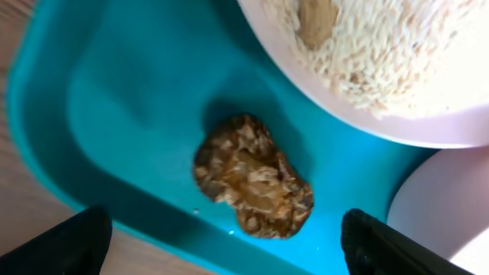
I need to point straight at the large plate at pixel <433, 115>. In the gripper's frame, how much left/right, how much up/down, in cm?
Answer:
8.9 cm right; 2.3 cm up.
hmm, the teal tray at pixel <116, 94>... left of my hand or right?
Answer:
Left.
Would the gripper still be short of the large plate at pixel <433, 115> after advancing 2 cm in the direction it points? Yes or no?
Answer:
Yes.
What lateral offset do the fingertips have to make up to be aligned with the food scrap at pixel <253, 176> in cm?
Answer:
1.1 cm right.
